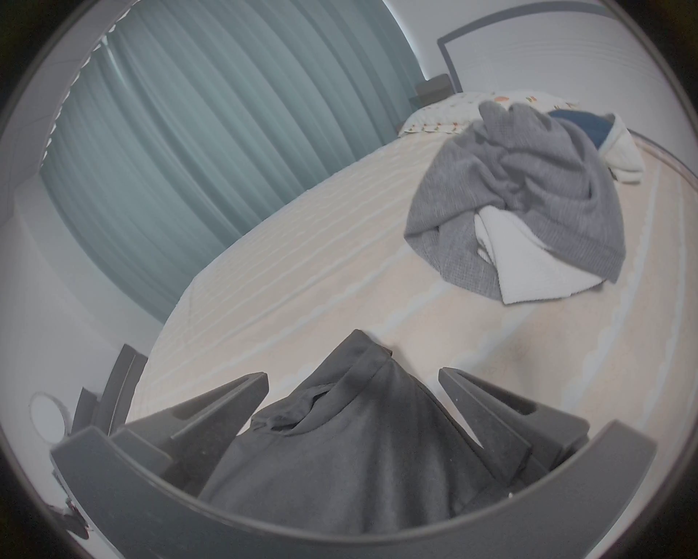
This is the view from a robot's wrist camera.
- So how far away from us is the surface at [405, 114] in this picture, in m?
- approx. 0.976 m
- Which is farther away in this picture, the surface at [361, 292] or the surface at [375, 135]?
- the surface at [375, 135]
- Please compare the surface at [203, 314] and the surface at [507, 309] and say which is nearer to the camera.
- the surface at [507, 309]
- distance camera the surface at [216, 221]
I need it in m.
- approx. 1.158 m
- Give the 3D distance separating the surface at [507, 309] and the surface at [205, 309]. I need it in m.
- approx. 0.720 m
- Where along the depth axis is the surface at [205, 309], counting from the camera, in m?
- approx. 0.519 m
